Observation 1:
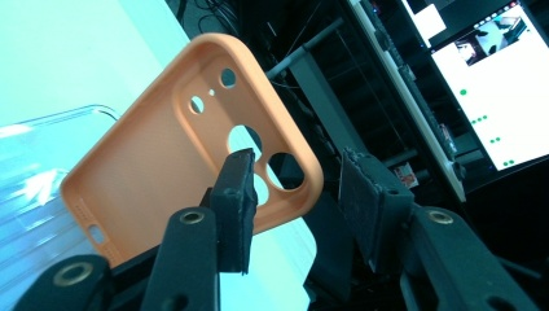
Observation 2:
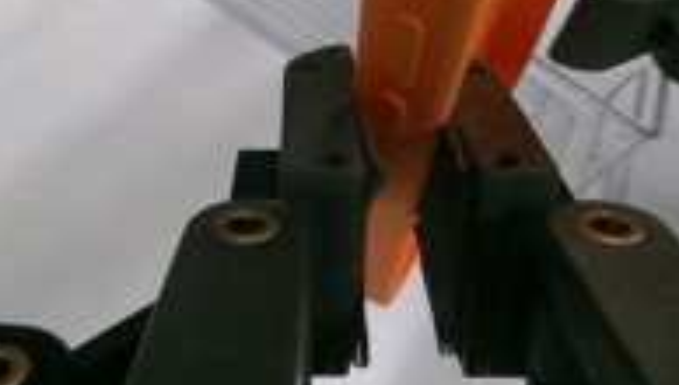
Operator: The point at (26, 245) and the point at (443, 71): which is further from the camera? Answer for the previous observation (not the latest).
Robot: the point at (443, 71)
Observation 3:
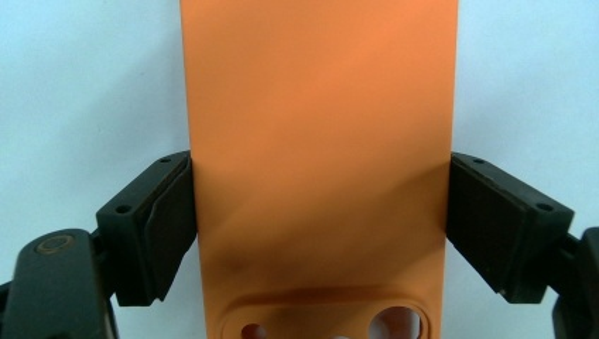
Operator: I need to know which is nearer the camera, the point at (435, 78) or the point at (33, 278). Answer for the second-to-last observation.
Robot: the point at (435, 78)
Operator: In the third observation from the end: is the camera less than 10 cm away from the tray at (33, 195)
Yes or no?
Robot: no
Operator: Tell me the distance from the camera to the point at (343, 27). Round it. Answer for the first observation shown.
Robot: 138 cm
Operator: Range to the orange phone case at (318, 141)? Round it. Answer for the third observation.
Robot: 8 cm
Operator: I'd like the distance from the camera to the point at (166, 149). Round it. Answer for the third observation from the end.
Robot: 13 cm
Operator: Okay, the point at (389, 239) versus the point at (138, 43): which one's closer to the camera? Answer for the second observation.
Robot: the point at (389, 239)
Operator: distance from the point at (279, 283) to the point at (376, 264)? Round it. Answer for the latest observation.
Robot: 3 cm
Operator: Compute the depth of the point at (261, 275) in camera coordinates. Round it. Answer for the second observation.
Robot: 7 cm
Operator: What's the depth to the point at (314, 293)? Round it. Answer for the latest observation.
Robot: 9 cm
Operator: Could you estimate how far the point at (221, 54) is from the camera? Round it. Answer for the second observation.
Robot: 33 cm
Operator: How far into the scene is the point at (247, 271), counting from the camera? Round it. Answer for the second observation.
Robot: 7 cm
